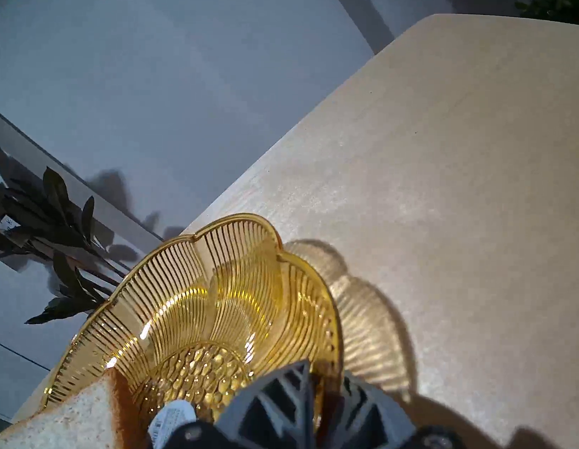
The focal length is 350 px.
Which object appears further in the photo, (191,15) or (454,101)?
(191,15)

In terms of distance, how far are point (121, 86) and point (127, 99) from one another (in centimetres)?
5.8

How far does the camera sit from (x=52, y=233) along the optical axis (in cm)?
134.7

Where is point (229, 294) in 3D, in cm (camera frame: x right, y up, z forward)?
(-3.2, -3.6, 18.0)

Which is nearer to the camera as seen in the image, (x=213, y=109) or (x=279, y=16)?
(x=279, y=16)

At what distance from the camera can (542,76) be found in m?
0.145

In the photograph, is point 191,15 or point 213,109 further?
point 213,109

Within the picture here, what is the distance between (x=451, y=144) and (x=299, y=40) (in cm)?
129.7

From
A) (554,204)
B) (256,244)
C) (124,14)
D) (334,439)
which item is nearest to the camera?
(334,439)

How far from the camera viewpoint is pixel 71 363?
0.632 ft

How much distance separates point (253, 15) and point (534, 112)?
131.2 cm

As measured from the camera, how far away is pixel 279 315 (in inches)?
5.74

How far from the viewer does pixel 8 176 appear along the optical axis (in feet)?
4.304

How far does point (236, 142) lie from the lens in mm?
1606

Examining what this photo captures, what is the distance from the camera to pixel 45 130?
1451mm

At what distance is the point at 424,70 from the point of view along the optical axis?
0.227 m

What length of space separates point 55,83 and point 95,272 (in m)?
0.804

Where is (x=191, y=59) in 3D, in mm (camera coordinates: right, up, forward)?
(-395, 670, 1421)

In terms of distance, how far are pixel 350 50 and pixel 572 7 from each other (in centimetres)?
82.7

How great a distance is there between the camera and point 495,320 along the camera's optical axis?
0.093 metres

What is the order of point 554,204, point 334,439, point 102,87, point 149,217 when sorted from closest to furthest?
point 334,439
point 554,204
point 102,87
point 149,217

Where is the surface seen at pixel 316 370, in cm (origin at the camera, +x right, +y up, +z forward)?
(0.8, -4.6, 10.4)

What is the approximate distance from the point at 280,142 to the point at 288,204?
0.107m
